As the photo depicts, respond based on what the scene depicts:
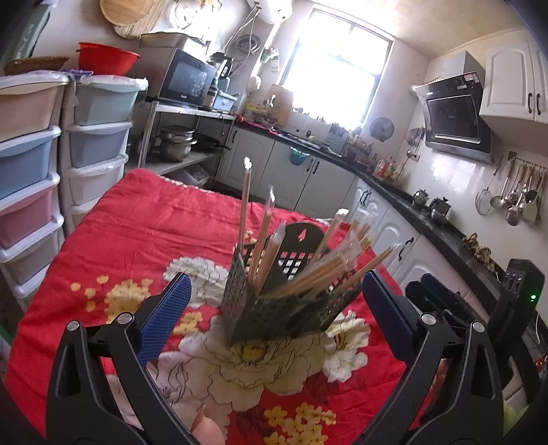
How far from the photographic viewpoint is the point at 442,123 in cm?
118.7

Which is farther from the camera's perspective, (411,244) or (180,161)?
(180,161)

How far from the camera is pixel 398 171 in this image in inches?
74.99

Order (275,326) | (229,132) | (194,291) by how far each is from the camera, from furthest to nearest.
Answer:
(229,132) → (194,291) → (275,326)

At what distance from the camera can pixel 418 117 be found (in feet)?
6.104

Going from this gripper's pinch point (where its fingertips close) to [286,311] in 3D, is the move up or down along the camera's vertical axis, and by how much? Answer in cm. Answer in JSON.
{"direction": "down", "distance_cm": 7.8}

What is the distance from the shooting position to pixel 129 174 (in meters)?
0.497

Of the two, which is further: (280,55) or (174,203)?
(280,55)

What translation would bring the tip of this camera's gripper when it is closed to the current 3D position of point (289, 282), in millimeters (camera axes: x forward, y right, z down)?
(99, 19, 37)

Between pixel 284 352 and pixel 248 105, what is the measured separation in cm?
242.6

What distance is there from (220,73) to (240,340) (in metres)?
1.568

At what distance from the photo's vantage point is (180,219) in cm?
44.4

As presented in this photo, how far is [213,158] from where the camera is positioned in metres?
1.897

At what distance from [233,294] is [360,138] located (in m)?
2.383

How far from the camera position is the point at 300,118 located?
2266 millimetres

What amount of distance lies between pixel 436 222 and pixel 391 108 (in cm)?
177.4

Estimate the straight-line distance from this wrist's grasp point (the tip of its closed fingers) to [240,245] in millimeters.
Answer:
119

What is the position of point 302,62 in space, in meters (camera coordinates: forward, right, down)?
(2.062, 0.353, -1.916)

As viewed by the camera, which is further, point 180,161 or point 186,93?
point 180,161

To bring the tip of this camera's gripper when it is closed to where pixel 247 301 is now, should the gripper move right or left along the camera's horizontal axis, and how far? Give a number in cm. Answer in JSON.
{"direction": "left", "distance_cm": 2.6}

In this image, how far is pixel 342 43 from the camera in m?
1.893

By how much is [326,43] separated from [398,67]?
3.192 ft

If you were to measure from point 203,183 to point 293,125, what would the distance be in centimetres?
131.8

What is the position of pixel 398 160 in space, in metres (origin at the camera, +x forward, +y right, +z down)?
(2.119, 1.482, -0.688)

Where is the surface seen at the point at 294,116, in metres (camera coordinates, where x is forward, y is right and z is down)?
(2.269, 0.249, -1.200)

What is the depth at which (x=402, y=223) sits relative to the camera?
3.095ft

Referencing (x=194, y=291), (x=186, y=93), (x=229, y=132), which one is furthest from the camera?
(x=229, y=132)
